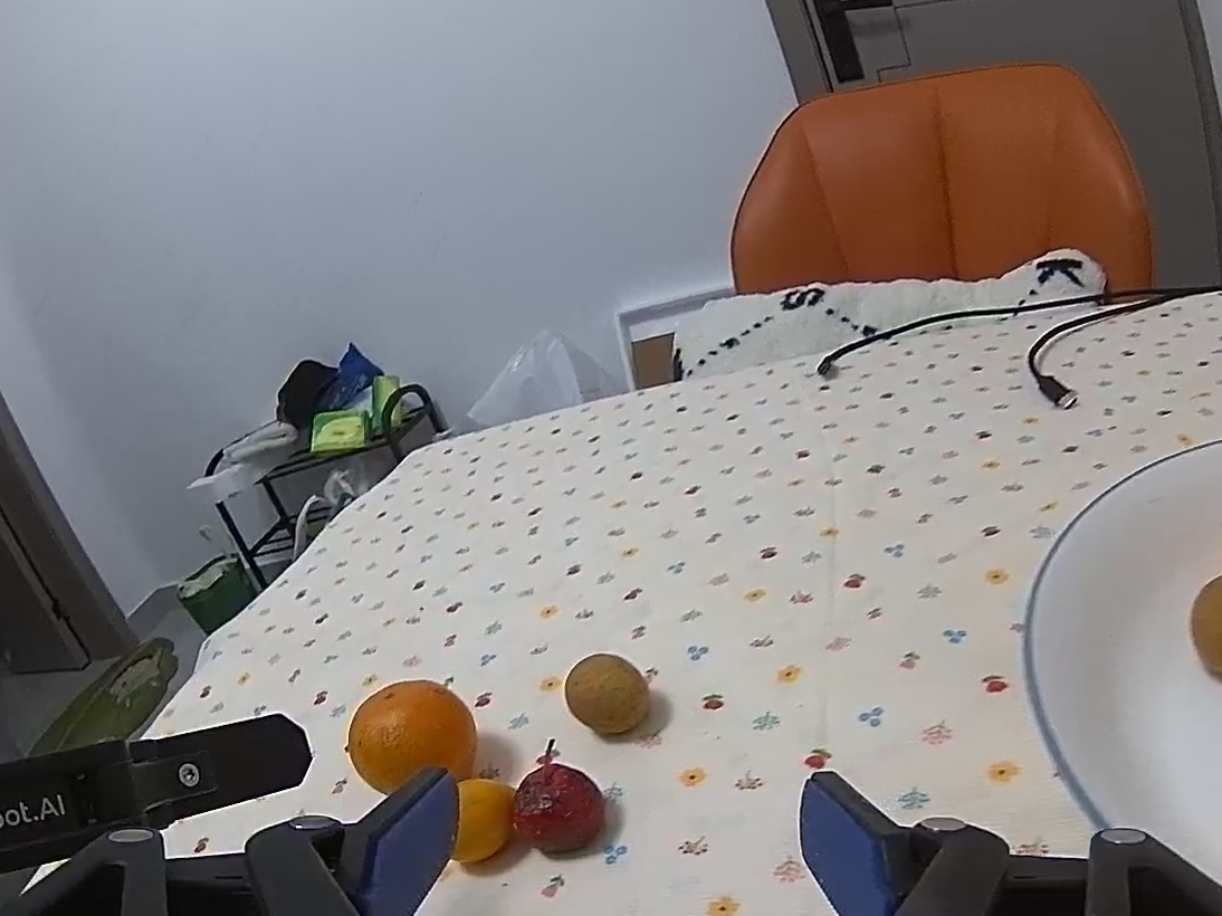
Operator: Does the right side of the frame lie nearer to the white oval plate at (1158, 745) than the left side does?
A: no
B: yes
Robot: B: yes
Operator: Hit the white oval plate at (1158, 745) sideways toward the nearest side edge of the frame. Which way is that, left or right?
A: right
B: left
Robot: A: right
